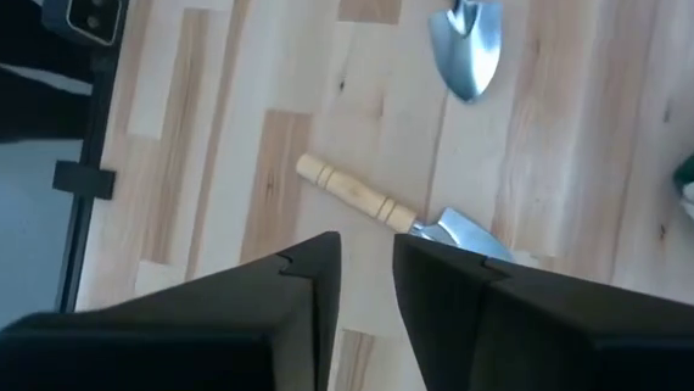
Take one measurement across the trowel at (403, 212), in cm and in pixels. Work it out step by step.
Physical size: about 15.9 cm
Edges: (297, 172), (510, 253)
Size in the image = sqrt((510 - 297)^2 + (253 - 172)^2) = 228 px
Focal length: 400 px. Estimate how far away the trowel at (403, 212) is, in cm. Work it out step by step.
Distance = focal length * physical size / size in the image = 400 * 15.9 / 228 = 27.9 cm
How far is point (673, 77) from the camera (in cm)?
25.2
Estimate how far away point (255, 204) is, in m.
0.30
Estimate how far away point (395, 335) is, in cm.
27.9
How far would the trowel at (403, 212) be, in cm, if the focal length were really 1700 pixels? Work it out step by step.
Distance = focal length * physical size / size in the image = 1700 * 15.9 / 228 = 118.6 cm
